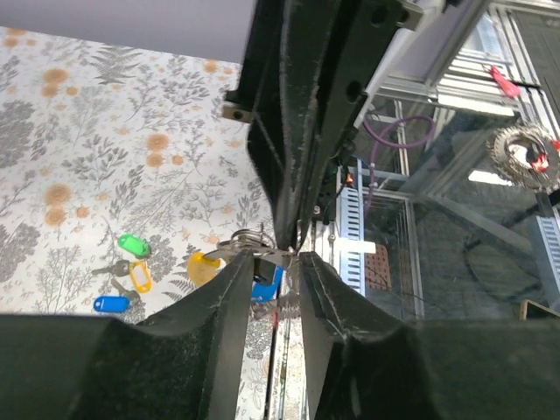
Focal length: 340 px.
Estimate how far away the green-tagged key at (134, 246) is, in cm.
53.4
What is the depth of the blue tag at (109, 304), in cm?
46.6
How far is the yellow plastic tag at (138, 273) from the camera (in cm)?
49.9
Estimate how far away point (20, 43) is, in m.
0.691
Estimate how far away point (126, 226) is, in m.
0.528
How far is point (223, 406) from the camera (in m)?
0.080
